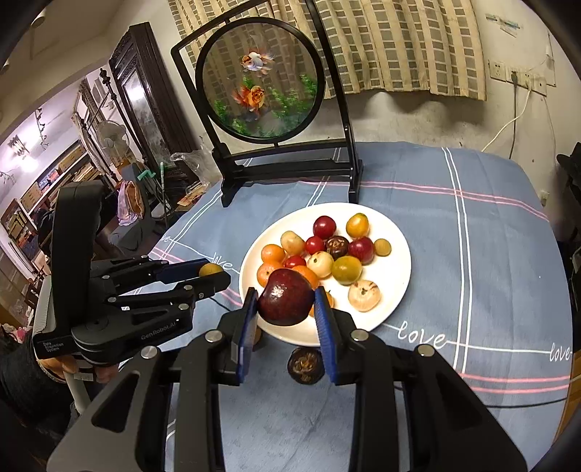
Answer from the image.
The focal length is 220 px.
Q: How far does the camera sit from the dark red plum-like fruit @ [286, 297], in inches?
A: roughly 4.3 in
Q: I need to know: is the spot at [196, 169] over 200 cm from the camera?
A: no
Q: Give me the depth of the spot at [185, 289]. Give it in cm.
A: roughly 15.2 cm
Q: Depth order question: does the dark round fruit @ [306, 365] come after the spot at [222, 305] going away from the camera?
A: no
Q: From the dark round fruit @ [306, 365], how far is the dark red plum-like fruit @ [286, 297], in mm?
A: roughly 168 mm
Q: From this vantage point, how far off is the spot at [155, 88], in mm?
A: roughly 1071 mm
